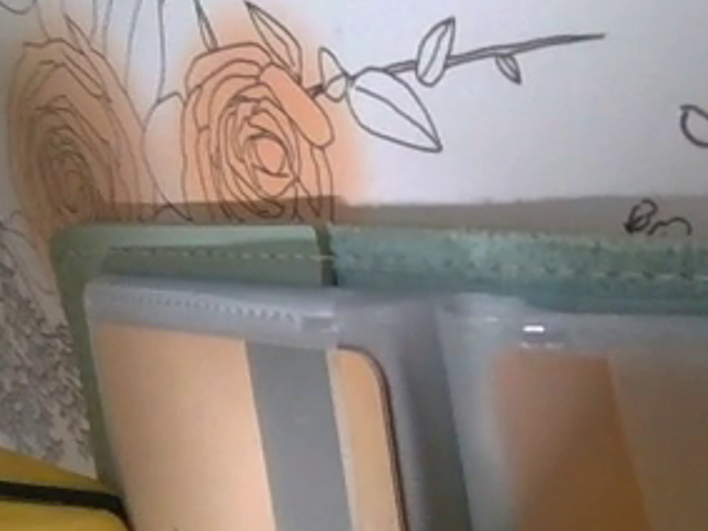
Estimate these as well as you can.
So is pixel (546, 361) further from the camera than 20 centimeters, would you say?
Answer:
no
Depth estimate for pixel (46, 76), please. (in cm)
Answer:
about 13.6 centimeters
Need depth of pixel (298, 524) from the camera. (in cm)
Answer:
about 10.0 centimeters
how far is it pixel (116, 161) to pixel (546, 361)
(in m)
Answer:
about 0.072 meters
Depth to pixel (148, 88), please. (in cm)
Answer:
about 11.8 centimeters
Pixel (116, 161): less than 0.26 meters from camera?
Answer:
yes
